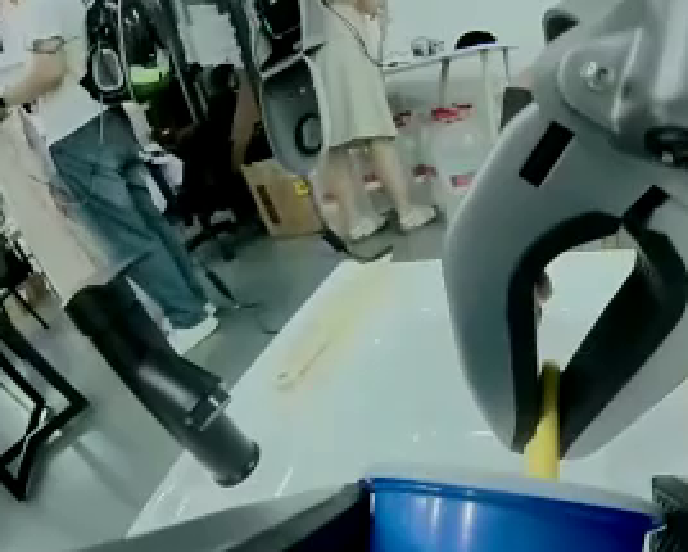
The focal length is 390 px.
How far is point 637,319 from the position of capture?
0.10m

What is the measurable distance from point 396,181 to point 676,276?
1.87 metres

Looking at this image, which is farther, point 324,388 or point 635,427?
point 324,388

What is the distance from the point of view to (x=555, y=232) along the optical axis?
9.7 cm

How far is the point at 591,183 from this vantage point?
0.09 m

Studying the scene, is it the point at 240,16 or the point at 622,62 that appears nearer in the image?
the point at 622,62

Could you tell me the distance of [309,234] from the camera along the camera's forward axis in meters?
2.42

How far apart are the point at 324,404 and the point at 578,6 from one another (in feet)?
1.10

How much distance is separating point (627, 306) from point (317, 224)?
2.27 meters

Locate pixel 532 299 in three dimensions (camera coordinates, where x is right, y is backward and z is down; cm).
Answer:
(5.6, -10.7, 0.7)

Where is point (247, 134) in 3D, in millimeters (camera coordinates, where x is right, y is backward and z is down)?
(-631, -2538, -869)

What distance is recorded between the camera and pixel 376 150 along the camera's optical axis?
1.83 metres

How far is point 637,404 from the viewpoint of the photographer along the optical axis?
9.9 cm

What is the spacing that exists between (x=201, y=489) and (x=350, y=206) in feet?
5.95

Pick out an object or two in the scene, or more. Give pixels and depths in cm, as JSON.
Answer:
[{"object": "yellow handle", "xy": [548, 432], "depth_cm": 11.4}]

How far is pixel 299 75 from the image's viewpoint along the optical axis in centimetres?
164.9

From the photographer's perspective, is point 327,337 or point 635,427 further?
point 327,337

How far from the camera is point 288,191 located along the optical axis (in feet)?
7.72
